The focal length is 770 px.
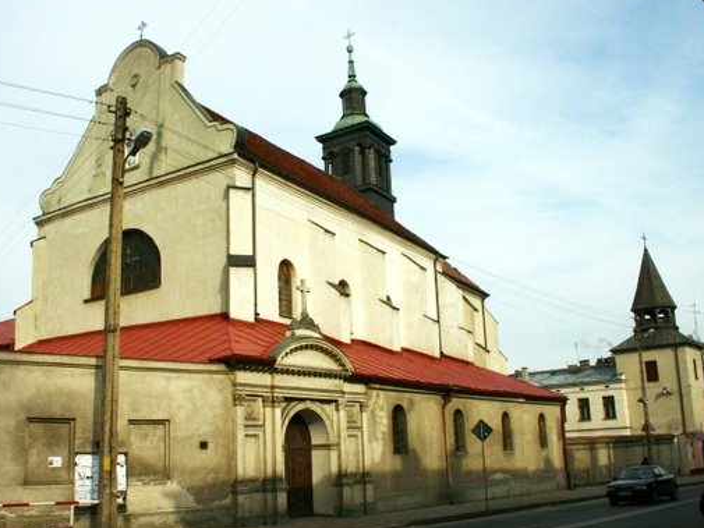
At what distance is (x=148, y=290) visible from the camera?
24.8 meters

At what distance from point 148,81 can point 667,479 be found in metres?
23.1

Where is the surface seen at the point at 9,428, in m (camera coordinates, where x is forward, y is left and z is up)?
(15.56, 7.15, -3.43)

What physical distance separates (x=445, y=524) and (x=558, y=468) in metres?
17.8

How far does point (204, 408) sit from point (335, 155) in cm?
2670

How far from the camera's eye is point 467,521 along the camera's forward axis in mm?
21771

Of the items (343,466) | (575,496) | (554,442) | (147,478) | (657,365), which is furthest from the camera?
(657,365)

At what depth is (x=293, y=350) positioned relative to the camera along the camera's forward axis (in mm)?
20866

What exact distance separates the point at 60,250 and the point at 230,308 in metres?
9.01

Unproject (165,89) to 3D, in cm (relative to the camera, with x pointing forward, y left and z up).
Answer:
(2559, 630, 588)

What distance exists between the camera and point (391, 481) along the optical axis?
2451cm

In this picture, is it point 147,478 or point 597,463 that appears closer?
point 147,478

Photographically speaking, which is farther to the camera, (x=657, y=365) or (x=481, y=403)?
(x=657, y=365)

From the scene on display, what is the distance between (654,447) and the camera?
49.2 meters

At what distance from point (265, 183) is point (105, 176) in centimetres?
613

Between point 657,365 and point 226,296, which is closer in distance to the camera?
point 226,296

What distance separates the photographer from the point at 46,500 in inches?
622

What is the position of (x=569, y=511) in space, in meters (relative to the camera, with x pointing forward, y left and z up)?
(24.02, -6.73, -7.69)

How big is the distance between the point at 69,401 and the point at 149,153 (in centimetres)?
1146

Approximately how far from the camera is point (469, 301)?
142 feet

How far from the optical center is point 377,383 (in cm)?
2447

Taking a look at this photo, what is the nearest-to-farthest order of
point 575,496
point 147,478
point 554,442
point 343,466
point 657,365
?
1. point 147,478
2. point 343,466
3. point 575,496
4. point 554,442
5. point 657,365

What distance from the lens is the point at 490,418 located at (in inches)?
1268
